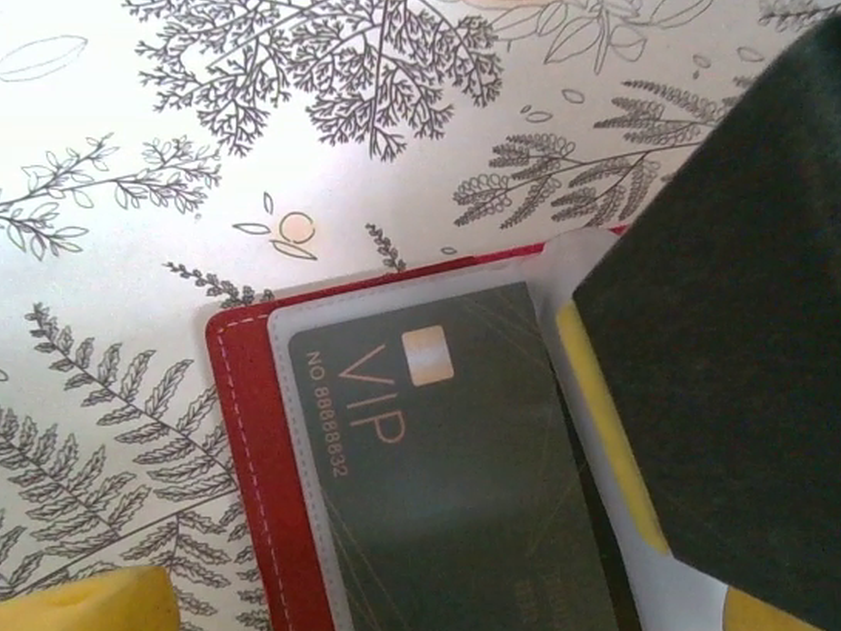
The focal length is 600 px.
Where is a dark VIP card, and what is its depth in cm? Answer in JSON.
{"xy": [479, 557], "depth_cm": 11.7}
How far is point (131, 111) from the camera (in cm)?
13.2
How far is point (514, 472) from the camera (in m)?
0.120
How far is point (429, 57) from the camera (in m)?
0.140
